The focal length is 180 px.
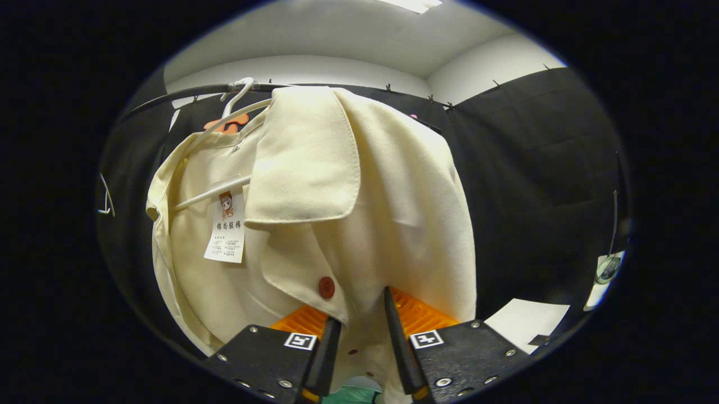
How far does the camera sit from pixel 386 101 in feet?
3.471

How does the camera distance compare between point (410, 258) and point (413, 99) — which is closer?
point (410, 258)

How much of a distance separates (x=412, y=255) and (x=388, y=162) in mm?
72

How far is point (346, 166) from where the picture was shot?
0.101 meters

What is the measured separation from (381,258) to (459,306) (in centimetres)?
7.2

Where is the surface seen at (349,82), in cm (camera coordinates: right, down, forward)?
(-14.8, -178.8, 176.8)

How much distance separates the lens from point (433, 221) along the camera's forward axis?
0.105m

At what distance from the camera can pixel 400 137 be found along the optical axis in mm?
111

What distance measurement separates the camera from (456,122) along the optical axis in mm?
1231

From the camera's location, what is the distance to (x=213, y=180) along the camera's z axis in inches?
6.30

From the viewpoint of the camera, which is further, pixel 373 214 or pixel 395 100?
pixel 395 100

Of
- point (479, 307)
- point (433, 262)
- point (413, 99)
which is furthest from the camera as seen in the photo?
point (413, 99)

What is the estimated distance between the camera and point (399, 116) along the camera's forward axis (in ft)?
0.365

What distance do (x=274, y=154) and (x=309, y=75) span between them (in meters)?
2.402

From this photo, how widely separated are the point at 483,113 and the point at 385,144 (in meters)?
1.514

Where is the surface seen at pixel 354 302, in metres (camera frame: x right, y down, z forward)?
(-0.005, 0.083, 0.120)

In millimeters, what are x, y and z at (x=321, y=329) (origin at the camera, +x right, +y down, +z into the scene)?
(-22, 77, 76)

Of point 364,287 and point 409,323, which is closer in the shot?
point 409,323

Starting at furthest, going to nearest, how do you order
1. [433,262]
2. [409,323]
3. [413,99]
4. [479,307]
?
[413,99], [479,307], [433,262], [409,323]

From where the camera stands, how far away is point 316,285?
0.343 feet

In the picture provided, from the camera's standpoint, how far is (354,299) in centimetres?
12.0

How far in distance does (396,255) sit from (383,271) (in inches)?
0.70

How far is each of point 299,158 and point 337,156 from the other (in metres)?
0.022
